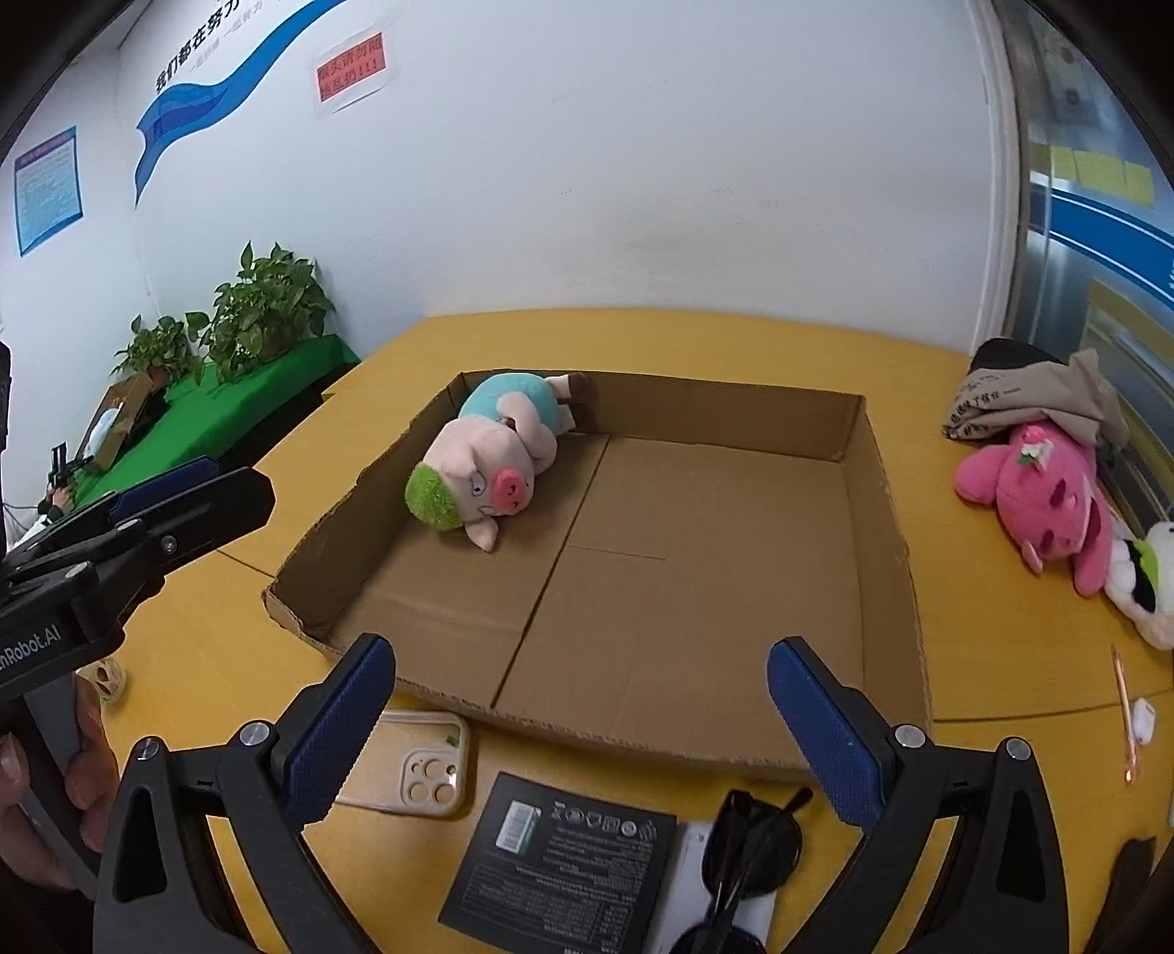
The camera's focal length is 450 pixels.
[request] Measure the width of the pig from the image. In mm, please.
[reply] 95 millimeters
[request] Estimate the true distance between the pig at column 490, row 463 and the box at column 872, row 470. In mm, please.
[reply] 324 millimeters
